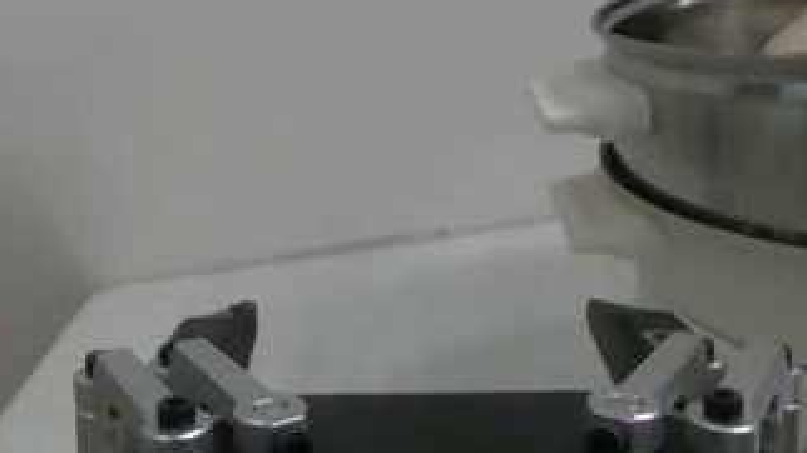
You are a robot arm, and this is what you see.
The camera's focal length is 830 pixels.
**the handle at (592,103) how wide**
5.2 centimetres or so.

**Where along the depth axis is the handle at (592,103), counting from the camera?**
Looks like 36.2 centimetres.

